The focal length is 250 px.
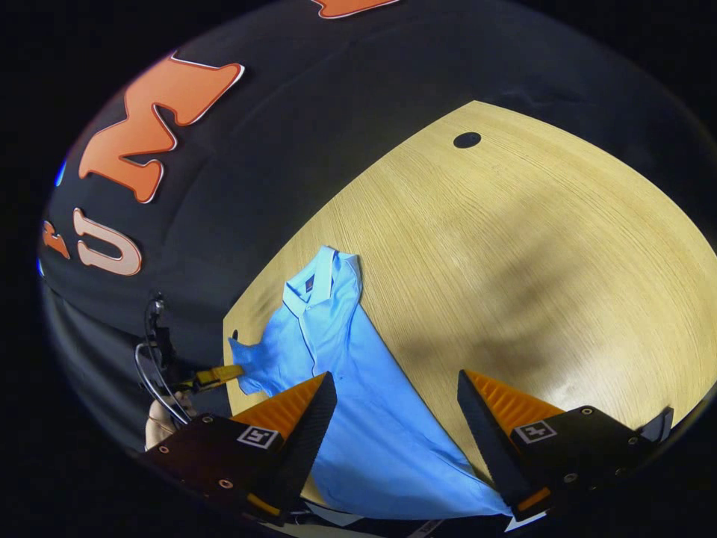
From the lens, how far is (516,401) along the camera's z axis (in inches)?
3.18

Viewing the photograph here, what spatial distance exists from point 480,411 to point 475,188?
12.45 inches

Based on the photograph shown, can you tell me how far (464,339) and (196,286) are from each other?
2.408 feet

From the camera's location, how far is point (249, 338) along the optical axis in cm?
58.3

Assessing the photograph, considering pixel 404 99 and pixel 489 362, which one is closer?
pixel 489 362

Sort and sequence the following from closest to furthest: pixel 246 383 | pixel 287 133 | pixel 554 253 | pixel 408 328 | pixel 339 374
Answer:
pixel 554 253 < pixel 408 328 < pixel 339 374 < pixel 287 133 < pixel 246 383

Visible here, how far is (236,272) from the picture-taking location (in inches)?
25.66

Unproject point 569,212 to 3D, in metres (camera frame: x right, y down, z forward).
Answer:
(0.235, -0.077, 0.186)

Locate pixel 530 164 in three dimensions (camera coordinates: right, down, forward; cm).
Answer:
(23.4, -17.1, 24.1)

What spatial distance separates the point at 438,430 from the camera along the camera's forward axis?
0.627 feet

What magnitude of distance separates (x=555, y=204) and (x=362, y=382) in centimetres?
35.5

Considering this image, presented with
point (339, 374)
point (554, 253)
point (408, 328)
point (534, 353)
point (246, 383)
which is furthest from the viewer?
point (246, 383)

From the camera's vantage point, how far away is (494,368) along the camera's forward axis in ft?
0.620

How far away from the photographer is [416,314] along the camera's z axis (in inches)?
11.01

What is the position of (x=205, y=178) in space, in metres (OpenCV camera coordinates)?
(-0.308, -0.200, 0.368)

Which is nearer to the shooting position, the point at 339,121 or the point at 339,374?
the point at 339,374

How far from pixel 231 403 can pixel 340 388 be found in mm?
592

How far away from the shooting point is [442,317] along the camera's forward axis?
254mm

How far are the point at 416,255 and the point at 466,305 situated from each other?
11.1 cm

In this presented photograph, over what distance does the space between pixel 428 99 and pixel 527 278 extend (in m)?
0.445

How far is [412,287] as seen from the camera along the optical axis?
0.300 m

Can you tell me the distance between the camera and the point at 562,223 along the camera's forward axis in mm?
190

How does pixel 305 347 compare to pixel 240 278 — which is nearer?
pixel 305 347
